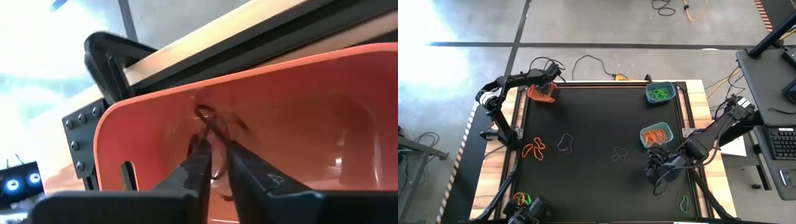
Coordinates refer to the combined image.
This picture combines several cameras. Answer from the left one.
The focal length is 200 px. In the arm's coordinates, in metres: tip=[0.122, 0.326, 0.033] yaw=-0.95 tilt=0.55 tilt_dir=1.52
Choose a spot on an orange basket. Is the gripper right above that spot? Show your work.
Orange basket: pixel (298, 106)
Going straight down, the gripper lands at: (233, 142)
Error right in the image: about 0.039 m
Error up in the image: about 0.024 m
Image right, in the arm's axes = (cos(yaw), sin(yaw)) = (cos(-0.95), sin(-0.95)) = (0.582, -0.813)
Image up, in the arm's axes = (-sin(yaw), cos(yaw)) = (0.813, 0.582)
Move = error right * image right + error up * image up = 0.039 * (0.582, -0.813) + 0.024 * (0.813, 0.582) = (0.042, -0.018) m
New position = tip + move = (0.122, 0.326) + (0.042, -0.018) = (0.164, 0.308) m
Distance to move = sqrt(0.042^2 + (-0.018)^2) = 0.046 m
Lined up (within 0.02 m)? 0.046 >= 0.02, so no
